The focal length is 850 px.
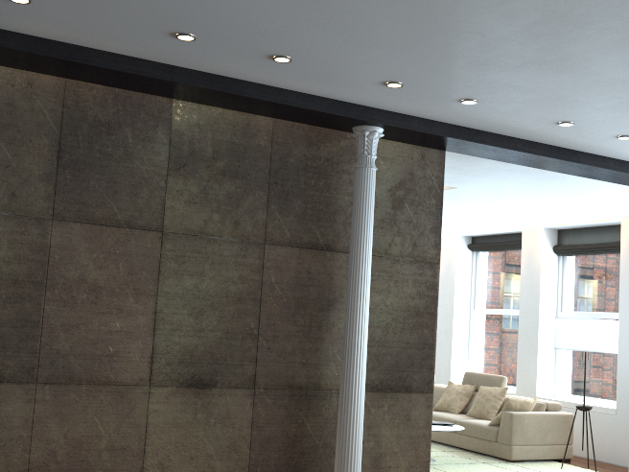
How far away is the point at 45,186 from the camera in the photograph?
17.1 ft

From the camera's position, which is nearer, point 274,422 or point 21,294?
point 21,294

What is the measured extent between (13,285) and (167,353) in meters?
1.07

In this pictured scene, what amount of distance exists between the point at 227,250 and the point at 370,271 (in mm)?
1029

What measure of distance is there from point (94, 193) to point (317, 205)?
1636 mm

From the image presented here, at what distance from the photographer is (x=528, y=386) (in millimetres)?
11798

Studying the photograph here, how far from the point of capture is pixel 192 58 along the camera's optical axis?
505 centimetres

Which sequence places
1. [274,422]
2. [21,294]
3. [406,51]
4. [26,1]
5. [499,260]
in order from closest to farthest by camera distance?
1. [26,1]
2. [406,51]
3. [21,294]
4. [274,422]
5. [499,260]

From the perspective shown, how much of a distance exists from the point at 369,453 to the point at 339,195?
6.27 feet

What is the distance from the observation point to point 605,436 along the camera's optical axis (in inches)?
416

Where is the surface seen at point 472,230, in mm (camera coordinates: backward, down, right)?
(-12792, -79, 2360)

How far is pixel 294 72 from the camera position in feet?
17.1

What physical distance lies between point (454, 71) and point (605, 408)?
22.9ft

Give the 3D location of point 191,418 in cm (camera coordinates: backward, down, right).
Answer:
(-561, 121, -82)

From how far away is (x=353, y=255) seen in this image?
6.01 meters

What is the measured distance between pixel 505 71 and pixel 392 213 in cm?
181

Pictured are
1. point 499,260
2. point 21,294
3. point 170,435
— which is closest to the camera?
point 21,294

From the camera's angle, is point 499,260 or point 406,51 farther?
point 499,260

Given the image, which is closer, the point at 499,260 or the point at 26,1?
the point at 26,1

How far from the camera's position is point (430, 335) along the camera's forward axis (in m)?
6.61

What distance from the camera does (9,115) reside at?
16.9 ft

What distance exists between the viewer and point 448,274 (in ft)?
44.6

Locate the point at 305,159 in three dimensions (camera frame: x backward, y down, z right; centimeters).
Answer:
(-615, -55, -7)
